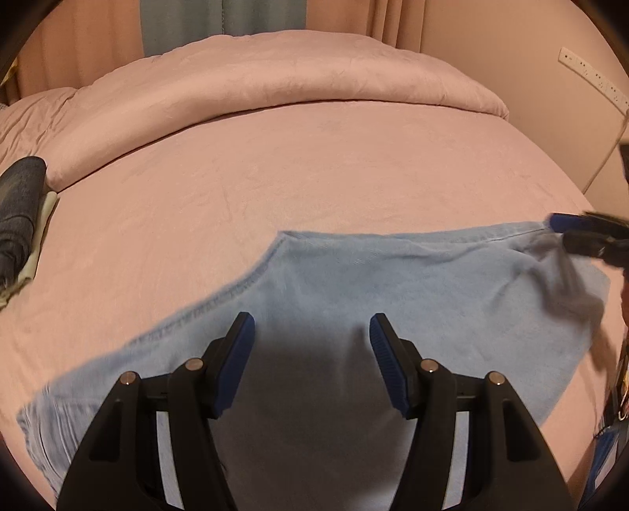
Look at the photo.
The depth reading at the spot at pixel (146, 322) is 13.6 centimeters.
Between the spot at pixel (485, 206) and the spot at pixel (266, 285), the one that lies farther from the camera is the spot at pixel (485, 206).
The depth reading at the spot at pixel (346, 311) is 14.3 centimeters.
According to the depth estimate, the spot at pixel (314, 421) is 10.7 centimeters from the camera.
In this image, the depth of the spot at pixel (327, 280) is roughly 15.1 centimeters.
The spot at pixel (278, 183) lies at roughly 22.6 centimeters from the camera.
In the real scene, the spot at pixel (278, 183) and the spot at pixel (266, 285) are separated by 11.7 centimeters, point to point.
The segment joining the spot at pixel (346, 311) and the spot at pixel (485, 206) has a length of 21.3 centimeters.
